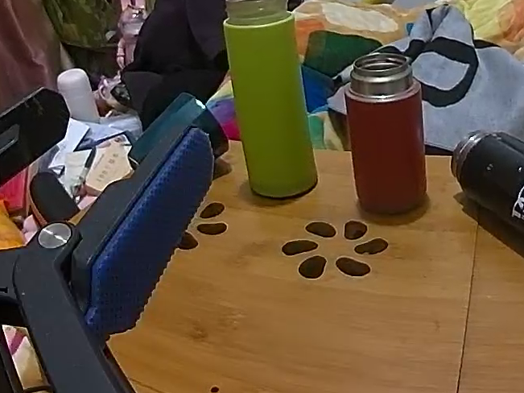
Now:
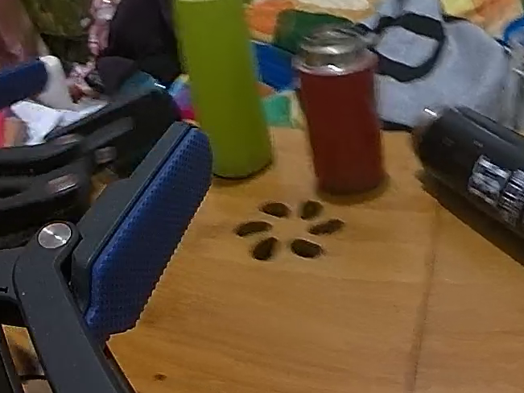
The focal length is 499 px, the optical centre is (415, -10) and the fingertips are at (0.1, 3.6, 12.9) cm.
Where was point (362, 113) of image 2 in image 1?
[408, 138]
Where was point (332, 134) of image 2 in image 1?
[377, 158]
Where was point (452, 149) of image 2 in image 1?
[493, 173]
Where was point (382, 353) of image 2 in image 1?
[426, 364]
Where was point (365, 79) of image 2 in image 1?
[413, 106]
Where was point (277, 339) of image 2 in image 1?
[324, 352]
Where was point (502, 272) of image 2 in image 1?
out of view
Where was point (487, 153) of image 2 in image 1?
out of view
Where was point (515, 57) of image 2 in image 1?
out of view
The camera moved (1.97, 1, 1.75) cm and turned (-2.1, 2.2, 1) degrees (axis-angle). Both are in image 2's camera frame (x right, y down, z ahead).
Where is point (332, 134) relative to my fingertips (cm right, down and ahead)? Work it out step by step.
In image 1: (377, 158)
Lens distortion: small
With the camera's turn undone = (377, 158) rotated by (2.1, -2.2, -1) degrees = (361, 139)
Shift in x = 361 − 332 = 29 px
Pixels from centre = 361 − 415 = -54 px
Depth = (focal length × move right − pixels from centre × move ahead) ÷ shift = (499 × 1.97 − (-54) × 1.75) ÷ 29 = (983.03 − (-94.5)) ÷ 29 = 1077.53 ÷ 29 = 37.2 cm
Right of the camera ≈ -6.4 cm
Down from the camera ≈ 11.2 cm
Offset = (right, down, depth) − fingertips = (-6.4, 11.2, 37.2) − (0.1, 3.6, 12.9) = (-6.5, 7.6, 24.3) cm
Is that point where the fingertips would close? no
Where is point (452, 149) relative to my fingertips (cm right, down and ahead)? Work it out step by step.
In image 1: (493, 173)
Lens distortion: too large to triangulate
Depth by eye ≈ 34.5 cm
Right of the camera ≈ 2.7 cm
Down from the camera ≈ 11.4 cm
Offset = (right, down, depth) − fingertips = (2.7, 11.4, 34.5) − (0.1, 3.6, 12.9) = (2.6, 7.8, 21.6) cm
Is that point where the fingertips would close? no
